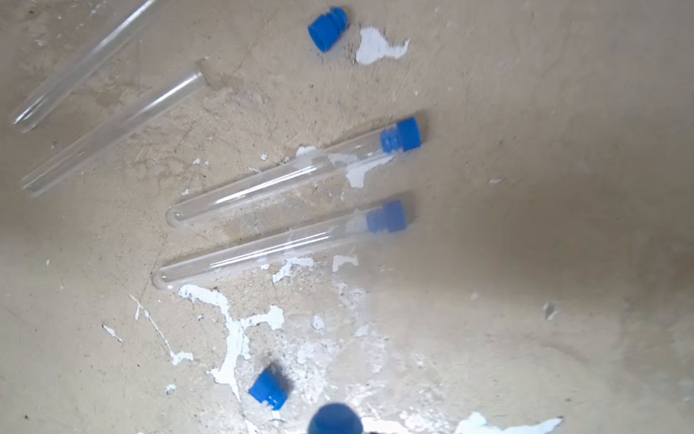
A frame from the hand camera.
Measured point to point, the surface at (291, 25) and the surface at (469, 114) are 5 inches apart.
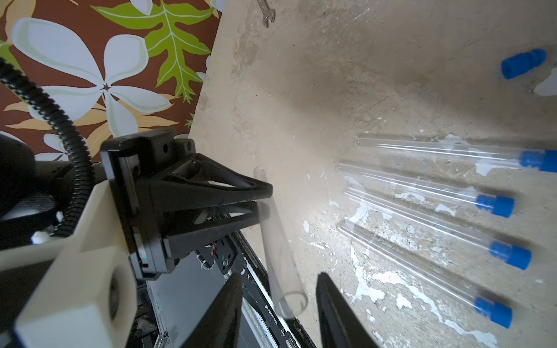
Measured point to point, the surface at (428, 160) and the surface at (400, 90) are 3 inches apart.
